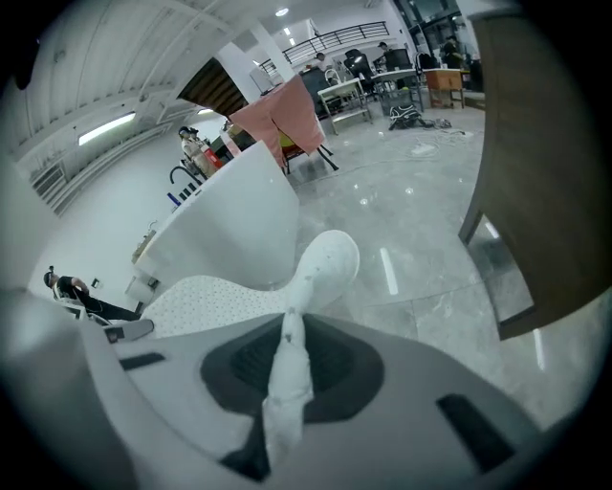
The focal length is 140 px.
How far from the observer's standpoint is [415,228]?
566 mm

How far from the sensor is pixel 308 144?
104.5 centimetres

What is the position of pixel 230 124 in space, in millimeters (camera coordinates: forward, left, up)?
(2582, 1563, 2785)

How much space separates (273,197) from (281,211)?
0.089 metres

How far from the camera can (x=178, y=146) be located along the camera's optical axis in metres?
2.886

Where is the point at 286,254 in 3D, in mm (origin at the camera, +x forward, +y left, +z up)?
(758, 65, -46)

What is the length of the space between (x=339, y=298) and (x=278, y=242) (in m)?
0.388

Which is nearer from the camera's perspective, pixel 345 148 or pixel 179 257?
pixel 179 257

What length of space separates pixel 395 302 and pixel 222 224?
2.219ft

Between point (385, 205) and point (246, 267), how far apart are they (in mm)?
815

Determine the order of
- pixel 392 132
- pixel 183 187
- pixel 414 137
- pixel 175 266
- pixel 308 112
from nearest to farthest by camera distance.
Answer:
pixel 175 266 → pixel 308 112 → pixel 414 137 → pixel 392 132 → pixel 183 187

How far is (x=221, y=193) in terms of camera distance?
1.457 ft

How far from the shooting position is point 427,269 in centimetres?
44.5

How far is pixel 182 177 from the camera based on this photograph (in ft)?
10.042

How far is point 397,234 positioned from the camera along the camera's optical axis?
1.958ft

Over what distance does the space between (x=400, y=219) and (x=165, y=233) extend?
1102mm

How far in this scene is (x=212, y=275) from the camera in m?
0.768

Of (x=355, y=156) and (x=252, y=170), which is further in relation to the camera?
(x=355, y=156)

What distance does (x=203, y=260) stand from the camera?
2.125 ft

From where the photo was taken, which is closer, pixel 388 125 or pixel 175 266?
pixel 175 266

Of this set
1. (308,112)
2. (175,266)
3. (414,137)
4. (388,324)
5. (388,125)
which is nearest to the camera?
(388,324)

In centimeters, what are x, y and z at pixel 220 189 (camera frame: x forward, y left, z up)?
(44.3, 26.8, 19.3)

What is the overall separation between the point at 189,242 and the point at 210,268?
214mm
